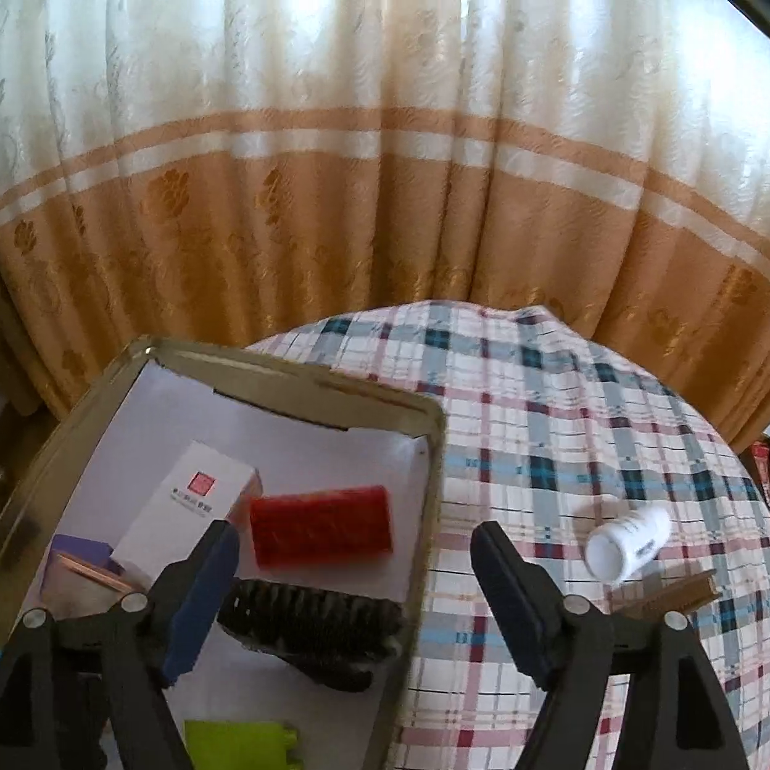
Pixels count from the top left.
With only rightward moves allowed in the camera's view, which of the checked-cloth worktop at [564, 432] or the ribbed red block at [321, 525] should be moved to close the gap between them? the ribbed red block
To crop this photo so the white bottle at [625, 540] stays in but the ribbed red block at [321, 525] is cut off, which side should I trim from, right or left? left
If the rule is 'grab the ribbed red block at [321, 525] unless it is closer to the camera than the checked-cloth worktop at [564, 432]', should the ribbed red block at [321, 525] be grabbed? no
